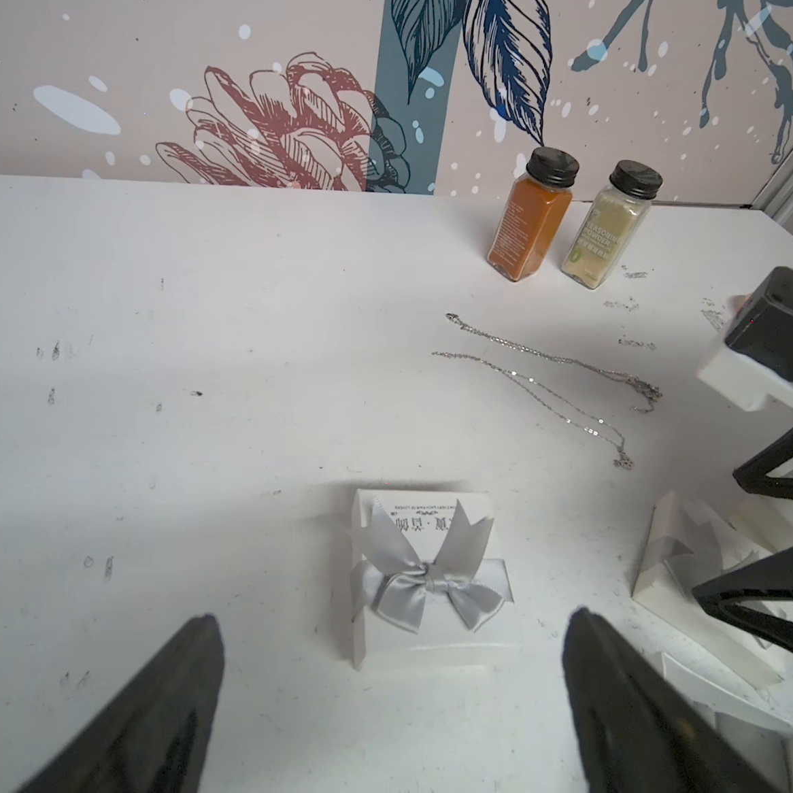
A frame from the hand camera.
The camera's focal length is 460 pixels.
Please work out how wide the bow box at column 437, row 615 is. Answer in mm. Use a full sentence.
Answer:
The span of the bow box at column 437, row 615 from edge to edge is 77 mm.
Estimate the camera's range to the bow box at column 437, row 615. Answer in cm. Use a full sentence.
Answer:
The bow box at column 437, row 615 has a depth from the camera of 20.7 cm.
